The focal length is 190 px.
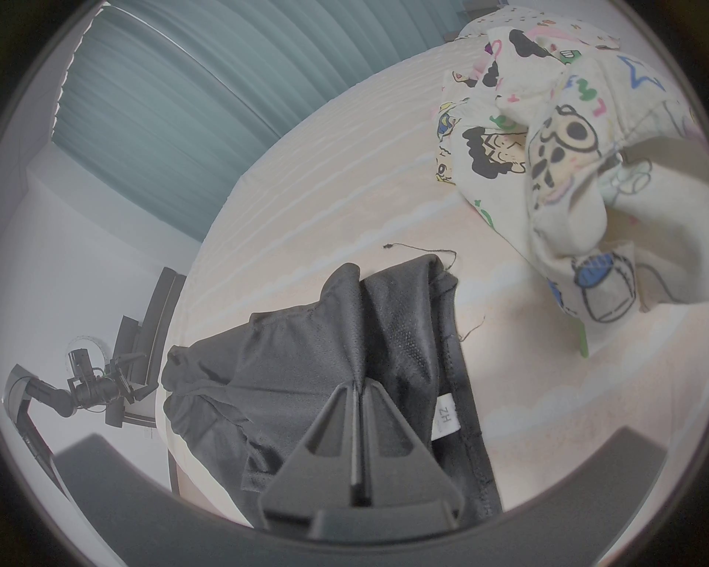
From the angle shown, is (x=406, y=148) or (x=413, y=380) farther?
(x=406, y=148)

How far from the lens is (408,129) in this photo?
0.22 m

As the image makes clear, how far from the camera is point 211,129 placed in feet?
3.27

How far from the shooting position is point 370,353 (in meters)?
0.10

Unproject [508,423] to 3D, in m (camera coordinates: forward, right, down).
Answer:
(0.067, 0.078, 0.071)

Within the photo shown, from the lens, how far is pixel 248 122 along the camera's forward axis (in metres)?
1.02

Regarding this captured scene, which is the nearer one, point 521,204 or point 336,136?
point 521,204

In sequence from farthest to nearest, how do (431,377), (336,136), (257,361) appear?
1. (336,136)
2. (257,361)
3. (431,377)

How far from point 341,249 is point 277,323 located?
0.09 metres

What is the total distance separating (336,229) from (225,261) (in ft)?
1.08

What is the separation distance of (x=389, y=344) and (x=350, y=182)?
207 millimetres

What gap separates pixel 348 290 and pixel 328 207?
153 millimetres

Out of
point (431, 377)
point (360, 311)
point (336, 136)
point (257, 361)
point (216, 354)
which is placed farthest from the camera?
point (336, 136)

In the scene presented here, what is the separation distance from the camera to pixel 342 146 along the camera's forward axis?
30.4cm

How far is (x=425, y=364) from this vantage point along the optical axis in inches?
3.45

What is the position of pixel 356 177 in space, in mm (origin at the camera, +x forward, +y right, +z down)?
(225, 3, -135)

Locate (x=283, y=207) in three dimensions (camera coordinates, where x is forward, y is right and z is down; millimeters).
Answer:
(315, -127, -136)

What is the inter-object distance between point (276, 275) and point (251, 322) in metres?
0.07

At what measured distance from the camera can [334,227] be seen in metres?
0.20

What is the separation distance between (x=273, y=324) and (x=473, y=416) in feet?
0.54

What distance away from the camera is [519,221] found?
9.0 cm

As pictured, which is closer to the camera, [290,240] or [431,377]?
[431,377]

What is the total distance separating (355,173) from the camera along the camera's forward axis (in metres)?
0.23
